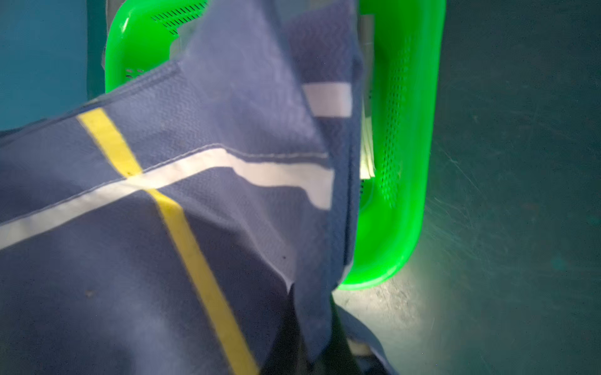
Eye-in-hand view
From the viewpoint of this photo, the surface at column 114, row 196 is 4 inches away.
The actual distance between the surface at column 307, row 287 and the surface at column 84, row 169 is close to 5 inches.
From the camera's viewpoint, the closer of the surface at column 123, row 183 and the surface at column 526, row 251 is the surface at column 123, row 183.
